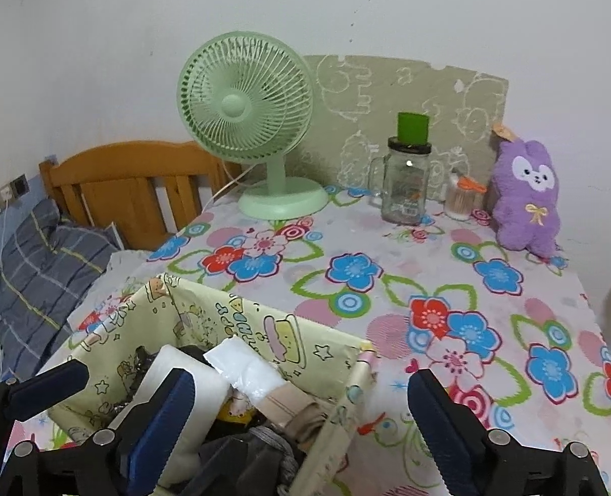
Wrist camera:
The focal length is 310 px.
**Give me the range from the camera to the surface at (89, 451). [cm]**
5.3 centimetres

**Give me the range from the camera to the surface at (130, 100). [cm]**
69.7 centimetres

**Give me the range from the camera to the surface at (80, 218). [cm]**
100.0 centimetres

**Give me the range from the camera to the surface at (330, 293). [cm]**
37.3 centimetres

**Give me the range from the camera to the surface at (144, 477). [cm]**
5.7 centimetres

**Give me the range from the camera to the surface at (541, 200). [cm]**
41.3 centimetres

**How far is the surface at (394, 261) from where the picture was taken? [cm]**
42.5 centimetres

